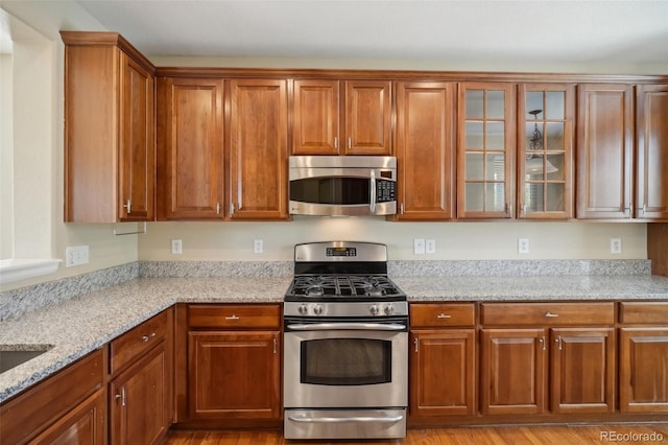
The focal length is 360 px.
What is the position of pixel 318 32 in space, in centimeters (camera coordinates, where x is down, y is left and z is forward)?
(-129, 10, 243)

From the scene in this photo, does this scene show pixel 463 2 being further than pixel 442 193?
No

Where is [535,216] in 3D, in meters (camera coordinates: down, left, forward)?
(-0.04, -1.47, 2.59)

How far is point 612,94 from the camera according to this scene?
260 cm

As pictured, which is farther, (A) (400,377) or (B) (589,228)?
(B) (589,228)

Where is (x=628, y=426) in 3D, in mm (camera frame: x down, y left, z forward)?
(1352, -1954, 2365)

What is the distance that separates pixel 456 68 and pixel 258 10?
161 centimetres

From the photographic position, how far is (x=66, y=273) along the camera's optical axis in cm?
204

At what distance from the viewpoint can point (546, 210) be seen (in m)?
2.60

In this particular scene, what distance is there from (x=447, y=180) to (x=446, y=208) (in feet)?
0.66

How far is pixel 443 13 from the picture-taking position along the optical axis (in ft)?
7.18

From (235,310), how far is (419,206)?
1435 mm

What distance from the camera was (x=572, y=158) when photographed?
2600mm

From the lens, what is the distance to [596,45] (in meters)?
2.60

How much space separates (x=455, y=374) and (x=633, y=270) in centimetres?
189

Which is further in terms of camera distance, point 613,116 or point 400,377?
point 613,116

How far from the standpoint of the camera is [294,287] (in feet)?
7.82

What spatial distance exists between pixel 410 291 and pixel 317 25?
6.04 ft

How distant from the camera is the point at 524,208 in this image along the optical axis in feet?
8.50

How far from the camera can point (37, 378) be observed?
1108 millimetres

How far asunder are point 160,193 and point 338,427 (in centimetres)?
194
